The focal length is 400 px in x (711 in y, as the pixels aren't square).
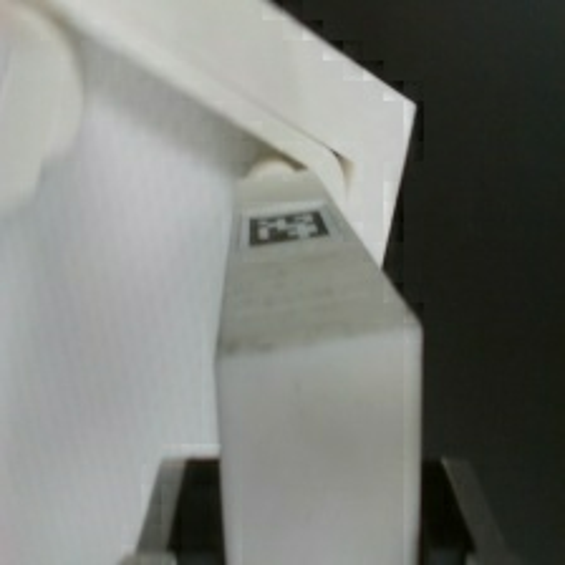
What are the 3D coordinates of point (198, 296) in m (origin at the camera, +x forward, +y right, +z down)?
(0.192, -0.043, 0.005)

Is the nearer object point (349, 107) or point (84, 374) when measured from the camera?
point (349, 107)

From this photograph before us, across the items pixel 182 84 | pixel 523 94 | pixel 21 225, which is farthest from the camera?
pixel 523 94

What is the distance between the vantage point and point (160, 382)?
19.5cm

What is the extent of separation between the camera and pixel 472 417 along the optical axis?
0.729 ft

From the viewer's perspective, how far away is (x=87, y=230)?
18.1 cm

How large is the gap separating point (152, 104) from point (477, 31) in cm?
15.3

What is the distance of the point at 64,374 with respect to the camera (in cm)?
18.9

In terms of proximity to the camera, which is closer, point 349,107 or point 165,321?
point 349,107

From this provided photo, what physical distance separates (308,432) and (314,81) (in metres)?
0.111

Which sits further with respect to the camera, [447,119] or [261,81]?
[447,119]

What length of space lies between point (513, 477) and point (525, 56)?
132mm

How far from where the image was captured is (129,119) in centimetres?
17.6

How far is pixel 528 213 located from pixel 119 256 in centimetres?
20.5

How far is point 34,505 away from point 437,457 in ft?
0.690

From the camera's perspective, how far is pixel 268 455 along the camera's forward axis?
6.3 cm

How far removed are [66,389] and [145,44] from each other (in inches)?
4.03

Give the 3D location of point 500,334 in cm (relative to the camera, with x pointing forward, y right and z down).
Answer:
(21.7, 11.6, 1.7)

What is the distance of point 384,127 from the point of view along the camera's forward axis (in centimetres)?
16.3

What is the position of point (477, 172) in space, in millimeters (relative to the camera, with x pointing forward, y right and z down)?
(202, 97, -30)

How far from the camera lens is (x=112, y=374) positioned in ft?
0.630

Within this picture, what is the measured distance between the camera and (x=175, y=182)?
183mm

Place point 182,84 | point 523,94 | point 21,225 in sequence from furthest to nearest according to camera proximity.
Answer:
point 523,94 > point 21,225 > point 182,84
